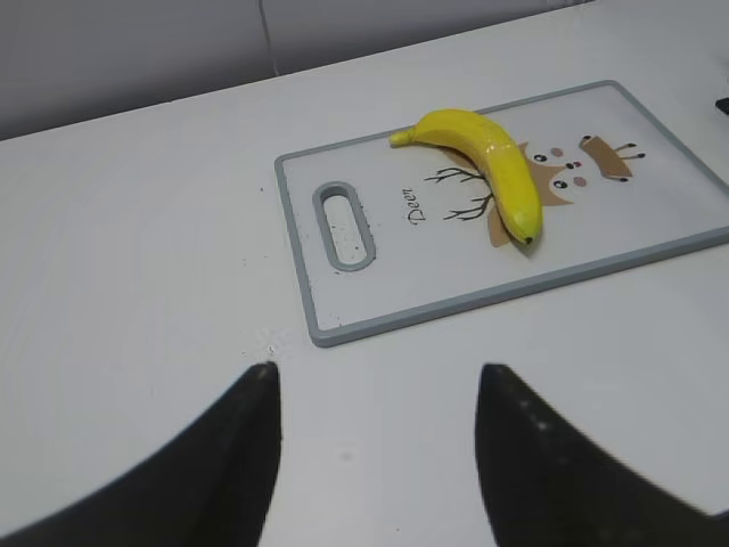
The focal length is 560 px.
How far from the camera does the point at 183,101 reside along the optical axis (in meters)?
0.64

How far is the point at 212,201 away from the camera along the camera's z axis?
1.717 ft

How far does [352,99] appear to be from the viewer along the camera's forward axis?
61.4cm

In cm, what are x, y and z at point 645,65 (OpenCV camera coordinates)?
(29.9, -20.2, 60.4)

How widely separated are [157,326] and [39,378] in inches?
3.46

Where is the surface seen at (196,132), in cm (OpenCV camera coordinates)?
(-18.0, -13.0, 60.0)

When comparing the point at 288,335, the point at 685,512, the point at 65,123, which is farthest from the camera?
the point at 65,123

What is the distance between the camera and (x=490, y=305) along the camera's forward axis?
418mm

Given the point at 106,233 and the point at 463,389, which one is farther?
the point at 106,233

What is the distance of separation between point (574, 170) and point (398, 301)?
0.691 feet

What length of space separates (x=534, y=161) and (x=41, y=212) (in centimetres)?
46.3

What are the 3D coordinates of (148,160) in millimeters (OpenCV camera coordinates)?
(-221, -96, 574)

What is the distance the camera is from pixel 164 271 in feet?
1.54

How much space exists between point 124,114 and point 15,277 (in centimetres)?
23.6

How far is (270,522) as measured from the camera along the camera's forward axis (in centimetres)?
32.8

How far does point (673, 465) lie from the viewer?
1.082 feet

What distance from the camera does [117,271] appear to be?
0.47 metres

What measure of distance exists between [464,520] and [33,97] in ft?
2.05

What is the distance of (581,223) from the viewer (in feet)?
1.49

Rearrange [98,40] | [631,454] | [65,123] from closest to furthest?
1. [631,454]
2. [98,40]
3. [65,123]

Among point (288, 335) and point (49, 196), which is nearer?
point (288, 335)

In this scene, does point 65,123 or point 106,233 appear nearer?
point 106,233

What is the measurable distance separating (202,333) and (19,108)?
41.0 centimetres
